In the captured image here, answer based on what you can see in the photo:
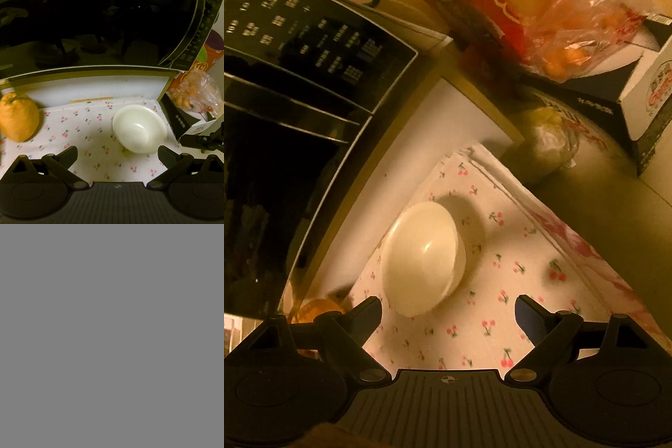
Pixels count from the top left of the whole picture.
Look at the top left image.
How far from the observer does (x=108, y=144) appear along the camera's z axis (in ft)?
0.83

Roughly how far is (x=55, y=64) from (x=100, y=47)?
2.92 inches

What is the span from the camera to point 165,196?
45mm

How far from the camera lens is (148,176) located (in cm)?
22.1

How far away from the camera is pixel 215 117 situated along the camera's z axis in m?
0.51

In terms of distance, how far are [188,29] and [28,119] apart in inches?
12.34

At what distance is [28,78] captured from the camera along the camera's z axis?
0.22 meters

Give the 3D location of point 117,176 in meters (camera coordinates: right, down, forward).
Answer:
(0.008, 0.116, 0.212)

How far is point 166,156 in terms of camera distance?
0.353 feet

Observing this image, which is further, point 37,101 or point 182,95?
point 182,95

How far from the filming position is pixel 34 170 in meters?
0.06

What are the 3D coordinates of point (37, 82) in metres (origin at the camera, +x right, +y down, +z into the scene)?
(-0.160, -0.065, 0.238)

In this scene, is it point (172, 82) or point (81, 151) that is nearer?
point (81, 151)

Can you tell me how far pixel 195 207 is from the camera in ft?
0.11

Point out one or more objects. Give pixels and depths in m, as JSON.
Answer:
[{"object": "black microwave", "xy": [87, 34], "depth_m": 0.155}, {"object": "white bowl", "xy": [140, 131], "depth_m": 0.284}, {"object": "large orange citrus fruit", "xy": [17, 116], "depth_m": 0.169}, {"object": "white cloth", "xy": [91, 134], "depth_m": 0.257}]

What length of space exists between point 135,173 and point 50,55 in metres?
0.25

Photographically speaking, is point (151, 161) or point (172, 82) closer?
point (151, 161)

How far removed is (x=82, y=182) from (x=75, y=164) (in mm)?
171
